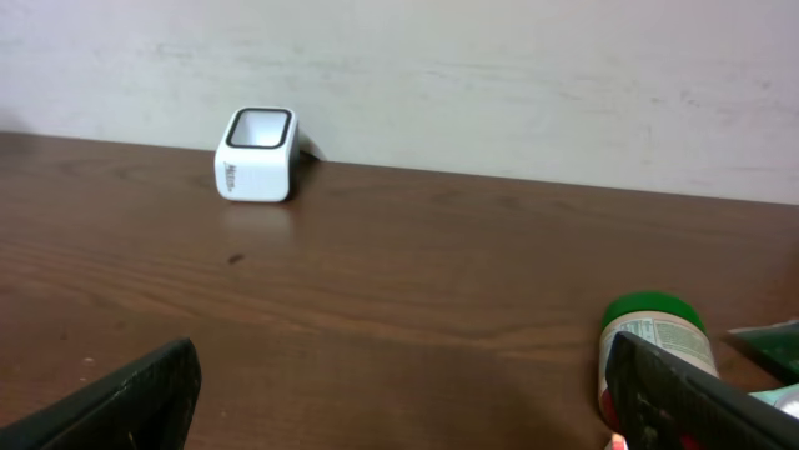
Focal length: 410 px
**What's the sideways correction so the jaws line up with the green-lidded jar @ (x=651, y=314)? In millimeters, please. Answer in JSON. Count right as positive.**
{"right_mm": 170}

**Estimate how much forward motion is left before the fingertips come level with the green-lidded jar @ (x=651, y=314). In millimeters, please. Answer in JSON.**
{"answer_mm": 149}

